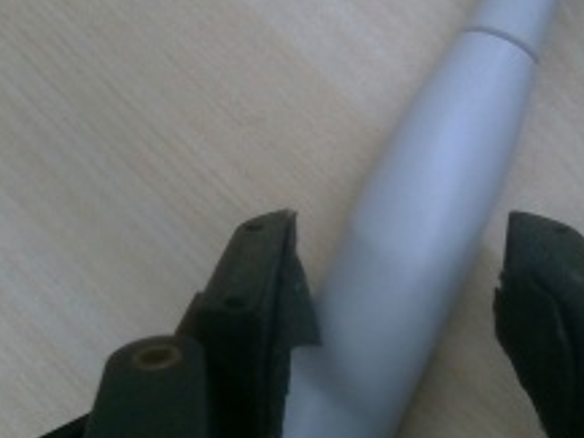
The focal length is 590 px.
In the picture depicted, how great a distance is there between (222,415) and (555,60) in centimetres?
10.2

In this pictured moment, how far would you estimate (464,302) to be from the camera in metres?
0.123

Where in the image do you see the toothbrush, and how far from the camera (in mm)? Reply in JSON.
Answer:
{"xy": [423, 219], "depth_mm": 87}

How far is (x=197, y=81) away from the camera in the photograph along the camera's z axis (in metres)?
0.133

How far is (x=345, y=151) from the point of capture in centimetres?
12.8

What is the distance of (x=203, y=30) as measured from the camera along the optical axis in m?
0.133

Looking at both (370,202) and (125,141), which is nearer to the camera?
(370,202)

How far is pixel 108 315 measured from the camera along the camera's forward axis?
134 millimetres

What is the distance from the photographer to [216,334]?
7.0 centimetres

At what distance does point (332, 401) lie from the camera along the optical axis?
0.288ft

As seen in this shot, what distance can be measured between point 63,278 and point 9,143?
33 millimetres

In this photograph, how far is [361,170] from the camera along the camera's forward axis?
0.127m

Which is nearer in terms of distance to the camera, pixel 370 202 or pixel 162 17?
pixel 370 202

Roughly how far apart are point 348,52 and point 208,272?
5.8 cm

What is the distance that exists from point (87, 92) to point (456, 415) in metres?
0.108

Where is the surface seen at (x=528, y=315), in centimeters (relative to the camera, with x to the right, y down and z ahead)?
(3.3, 1.3, 7.8)

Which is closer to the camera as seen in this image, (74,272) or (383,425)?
(383,425)

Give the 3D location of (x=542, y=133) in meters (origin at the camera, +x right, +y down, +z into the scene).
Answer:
(0.055, -0.019, 0.123)
